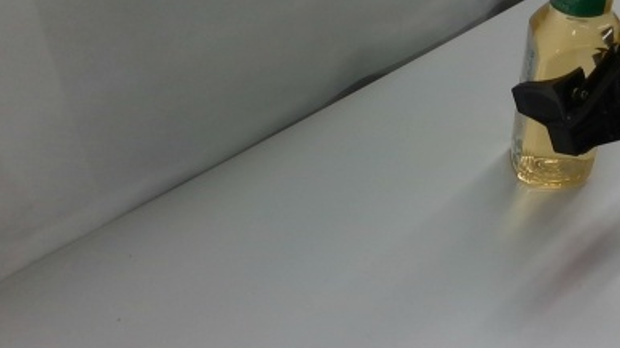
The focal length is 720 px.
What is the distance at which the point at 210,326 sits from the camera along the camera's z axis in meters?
0.459

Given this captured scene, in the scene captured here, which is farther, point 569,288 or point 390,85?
point 390,85

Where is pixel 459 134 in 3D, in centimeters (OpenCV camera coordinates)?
(11.2, -3.0, 53.7)

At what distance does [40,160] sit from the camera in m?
0.475

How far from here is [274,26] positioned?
1.806ft

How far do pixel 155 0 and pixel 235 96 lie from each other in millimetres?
114

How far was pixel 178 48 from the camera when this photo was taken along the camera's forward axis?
1.644 feet

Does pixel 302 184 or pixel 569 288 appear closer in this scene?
pixel 569 288

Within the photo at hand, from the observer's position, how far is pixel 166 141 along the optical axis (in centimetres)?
53.9

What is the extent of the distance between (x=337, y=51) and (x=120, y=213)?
221mm

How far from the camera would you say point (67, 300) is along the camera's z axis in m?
0.488

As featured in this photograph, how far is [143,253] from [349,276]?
0.472 feet

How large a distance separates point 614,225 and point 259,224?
9.45 inches

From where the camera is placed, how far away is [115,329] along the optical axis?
46.9 cm

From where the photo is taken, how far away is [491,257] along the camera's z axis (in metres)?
0.461

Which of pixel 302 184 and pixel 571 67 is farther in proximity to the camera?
pixel 302 184

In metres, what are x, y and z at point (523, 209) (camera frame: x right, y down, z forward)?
(0.145, 0.025, 0.482)

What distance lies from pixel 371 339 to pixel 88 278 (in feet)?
0.643

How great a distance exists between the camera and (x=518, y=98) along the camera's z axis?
0.466 metres

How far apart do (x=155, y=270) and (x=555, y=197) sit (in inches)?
10.84

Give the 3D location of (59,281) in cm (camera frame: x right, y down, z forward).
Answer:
(-16.5, 7.2, 49.9)
